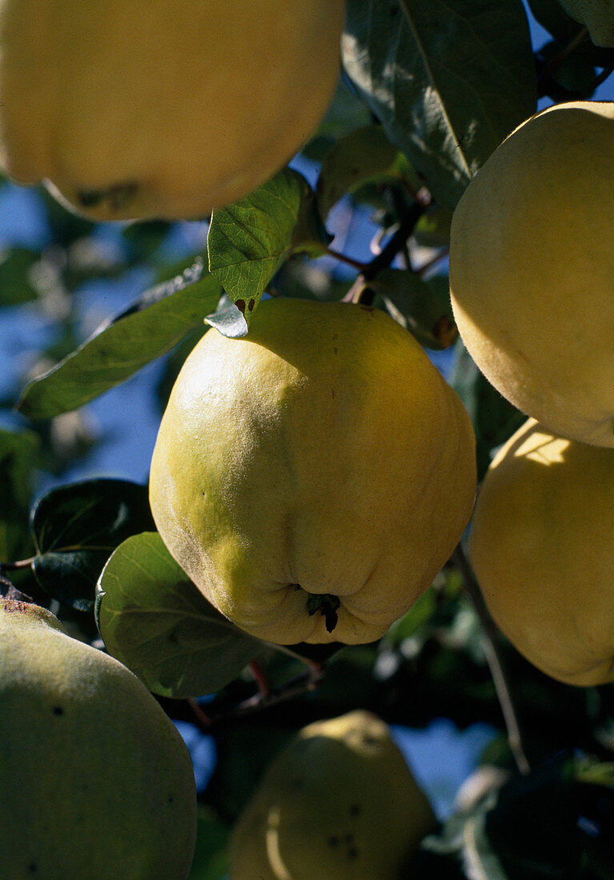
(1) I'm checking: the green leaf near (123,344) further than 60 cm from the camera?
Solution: No.
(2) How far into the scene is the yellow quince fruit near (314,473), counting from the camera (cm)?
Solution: Roughly 31.5 cm.
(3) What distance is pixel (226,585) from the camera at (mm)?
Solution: Roughly 327 mm.
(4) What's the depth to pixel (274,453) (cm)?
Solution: Looks like 31.6 cm.
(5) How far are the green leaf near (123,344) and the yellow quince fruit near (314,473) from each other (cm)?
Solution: Straight line: 10.9 cm.
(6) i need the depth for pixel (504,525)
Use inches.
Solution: Roughly 14.6 in from the viewpoint.
